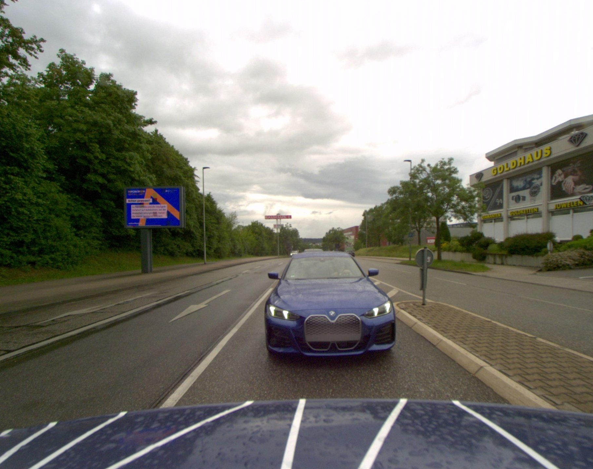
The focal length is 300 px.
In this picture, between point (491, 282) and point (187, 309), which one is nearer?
point (187, 309)

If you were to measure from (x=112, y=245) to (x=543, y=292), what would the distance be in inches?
1184

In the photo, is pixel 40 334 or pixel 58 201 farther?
pixel 58 201

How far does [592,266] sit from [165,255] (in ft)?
118

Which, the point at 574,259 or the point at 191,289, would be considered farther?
the point at 574,259

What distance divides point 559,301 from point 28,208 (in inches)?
855

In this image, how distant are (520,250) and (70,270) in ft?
106

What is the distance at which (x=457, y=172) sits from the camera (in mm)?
22820

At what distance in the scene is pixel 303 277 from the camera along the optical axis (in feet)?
20.3

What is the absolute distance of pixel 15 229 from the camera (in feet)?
53.7

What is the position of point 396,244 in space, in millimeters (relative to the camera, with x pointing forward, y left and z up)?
(66108, -22562, -2369)

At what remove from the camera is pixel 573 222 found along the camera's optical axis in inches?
984

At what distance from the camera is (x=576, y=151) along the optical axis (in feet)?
79.2

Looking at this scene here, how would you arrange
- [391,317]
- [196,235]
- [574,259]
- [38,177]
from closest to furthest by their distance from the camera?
[391,317] → [574,259] → [38,177] → [196,235]

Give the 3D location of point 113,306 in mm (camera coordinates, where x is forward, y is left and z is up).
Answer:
(9467, 5761, -2304)

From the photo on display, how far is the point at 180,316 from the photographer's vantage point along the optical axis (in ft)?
25.6

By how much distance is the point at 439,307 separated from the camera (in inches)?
305

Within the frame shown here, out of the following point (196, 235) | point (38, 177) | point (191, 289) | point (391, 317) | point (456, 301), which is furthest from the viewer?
point (196, 235)

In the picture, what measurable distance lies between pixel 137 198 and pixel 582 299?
22868 mm

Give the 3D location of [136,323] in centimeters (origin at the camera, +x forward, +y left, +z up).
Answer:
(727, 389, -218)

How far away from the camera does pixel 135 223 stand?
2005 cm

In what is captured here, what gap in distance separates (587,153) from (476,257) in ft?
38.0

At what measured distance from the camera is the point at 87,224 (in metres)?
21.3
